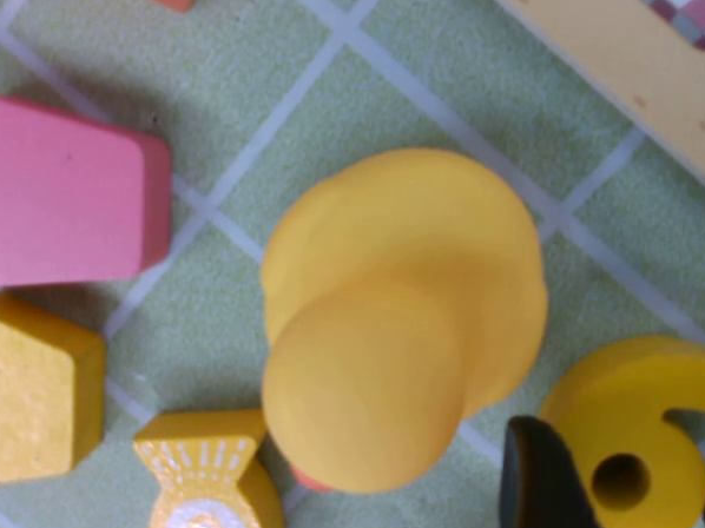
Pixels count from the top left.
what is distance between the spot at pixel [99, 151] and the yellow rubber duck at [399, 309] 0.058 metres.
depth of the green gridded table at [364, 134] 0.127 metres.
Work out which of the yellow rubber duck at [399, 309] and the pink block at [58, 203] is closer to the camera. The yellow rubber duck.
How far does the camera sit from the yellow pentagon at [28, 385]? 0.130 metres.
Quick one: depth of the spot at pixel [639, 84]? 0.117 metres.
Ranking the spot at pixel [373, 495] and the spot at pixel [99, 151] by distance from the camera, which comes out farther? The spot at pixel [373, 495].
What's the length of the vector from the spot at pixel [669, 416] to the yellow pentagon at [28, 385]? 0.117 metres.
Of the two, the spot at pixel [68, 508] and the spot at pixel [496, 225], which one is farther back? The spot at pixel [68, 508].
